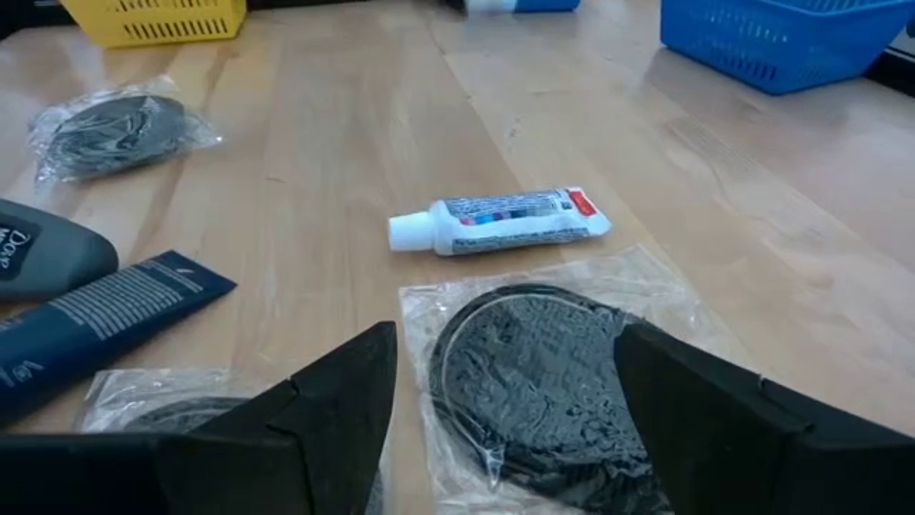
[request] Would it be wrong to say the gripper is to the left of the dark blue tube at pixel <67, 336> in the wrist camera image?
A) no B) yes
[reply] B) yes
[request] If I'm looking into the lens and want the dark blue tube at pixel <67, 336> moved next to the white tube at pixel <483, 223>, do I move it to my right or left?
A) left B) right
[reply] A) left
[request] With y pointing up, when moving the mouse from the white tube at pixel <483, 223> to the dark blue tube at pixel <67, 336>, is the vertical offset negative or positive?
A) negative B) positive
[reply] A) negative
